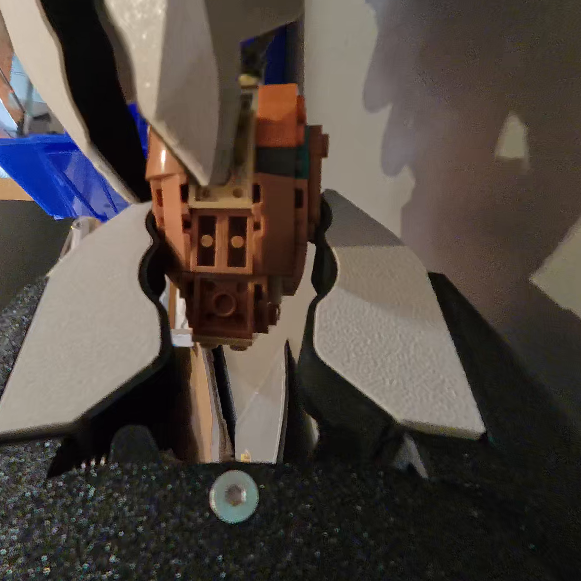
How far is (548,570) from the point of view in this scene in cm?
5.7

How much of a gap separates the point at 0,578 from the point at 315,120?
226 mm

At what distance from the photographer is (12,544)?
4.7cm

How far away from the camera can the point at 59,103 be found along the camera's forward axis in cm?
9.0

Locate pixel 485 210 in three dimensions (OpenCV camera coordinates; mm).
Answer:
(58, -26, 127)

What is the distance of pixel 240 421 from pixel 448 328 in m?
0.27

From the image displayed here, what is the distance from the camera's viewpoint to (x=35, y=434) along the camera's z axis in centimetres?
6.1

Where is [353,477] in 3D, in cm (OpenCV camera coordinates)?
(0.7, 2.3, 5.8)

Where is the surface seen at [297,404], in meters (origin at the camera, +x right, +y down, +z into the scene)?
(0.002, 0.061, 0.243)

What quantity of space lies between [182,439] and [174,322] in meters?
0.17

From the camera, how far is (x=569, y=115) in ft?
0.34

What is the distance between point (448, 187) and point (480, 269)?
0.03m

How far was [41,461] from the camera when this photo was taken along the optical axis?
0.06 m

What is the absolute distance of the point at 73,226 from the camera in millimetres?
524

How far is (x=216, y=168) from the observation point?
3.37 inches

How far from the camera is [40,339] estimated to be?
73 millimetres
